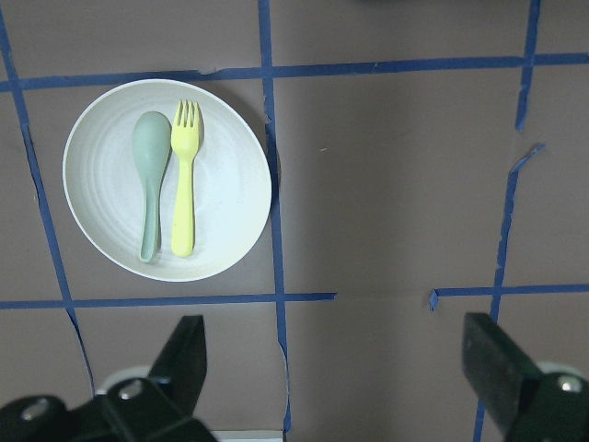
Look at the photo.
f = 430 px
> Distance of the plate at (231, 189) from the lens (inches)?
Estimated at 17.1 in.
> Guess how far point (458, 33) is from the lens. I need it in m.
0.385 m from the camera.
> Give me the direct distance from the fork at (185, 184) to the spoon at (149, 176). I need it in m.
It comes to 0.035 m.
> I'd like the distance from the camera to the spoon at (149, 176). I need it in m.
About 0.420 m.
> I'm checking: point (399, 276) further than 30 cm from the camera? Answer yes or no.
Yes.
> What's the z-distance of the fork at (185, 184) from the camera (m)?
Close to 0.424 m.
